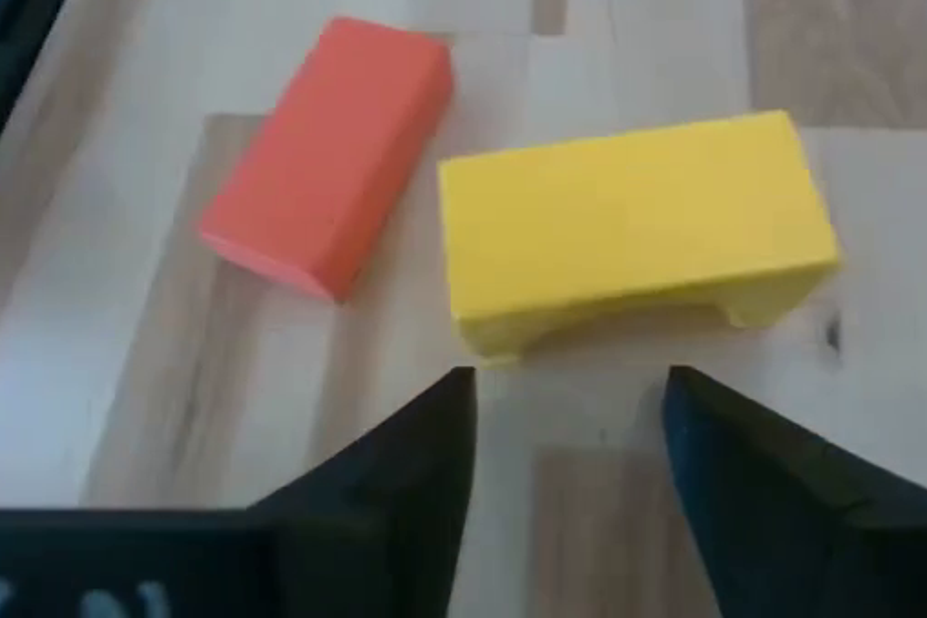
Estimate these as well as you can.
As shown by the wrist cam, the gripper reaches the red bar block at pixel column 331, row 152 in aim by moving up.
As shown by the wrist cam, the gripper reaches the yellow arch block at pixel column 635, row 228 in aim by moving up.
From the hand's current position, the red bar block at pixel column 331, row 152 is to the left.
